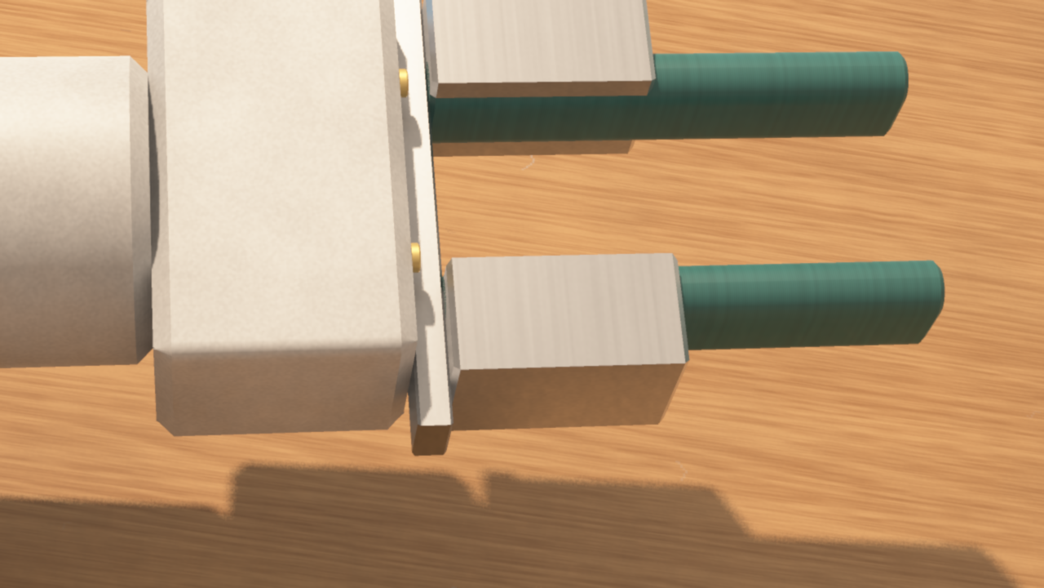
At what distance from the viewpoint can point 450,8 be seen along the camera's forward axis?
17.08 inches

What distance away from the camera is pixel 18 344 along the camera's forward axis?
0.41 meters

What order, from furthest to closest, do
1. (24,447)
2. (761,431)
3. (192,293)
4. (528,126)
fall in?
(761,431) → (24,447) → (528,126) → (192,293)

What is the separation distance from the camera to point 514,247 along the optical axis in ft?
1.85

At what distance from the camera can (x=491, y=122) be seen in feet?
1.44

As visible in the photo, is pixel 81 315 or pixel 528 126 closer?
pixel 81 315

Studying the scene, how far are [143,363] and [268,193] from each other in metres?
0.12

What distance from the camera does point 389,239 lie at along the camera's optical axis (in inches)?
16.04

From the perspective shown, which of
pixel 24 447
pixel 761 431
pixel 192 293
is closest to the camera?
pixel 192 293

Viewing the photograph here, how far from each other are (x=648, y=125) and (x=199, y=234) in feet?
0.29

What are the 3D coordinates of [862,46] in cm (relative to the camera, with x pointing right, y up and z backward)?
(9.2, 6.7, -66.0)

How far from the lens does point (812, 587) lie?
19.36 inches

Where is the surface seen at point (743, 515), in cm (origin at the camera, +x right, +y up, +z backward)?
(4.6, -4.6, -50.5)

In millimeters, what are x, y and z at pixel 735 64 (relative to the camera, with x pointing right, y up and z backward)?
(39, 41, -440)

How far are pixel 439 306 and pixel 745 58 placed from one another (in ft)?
0.25

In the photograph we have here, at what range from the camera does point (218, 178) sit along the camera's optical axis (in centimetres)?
40.9

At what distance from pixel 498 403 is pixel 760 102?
0.07 m

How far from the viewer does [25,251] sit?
1.301ft

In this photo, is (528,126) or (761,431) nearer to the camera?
(528,126)

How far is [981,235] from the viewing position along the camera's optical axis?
0.60 m

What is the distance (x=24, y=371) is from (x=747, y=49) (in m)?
0.23

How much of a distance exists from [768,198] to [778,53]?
6.10 inches
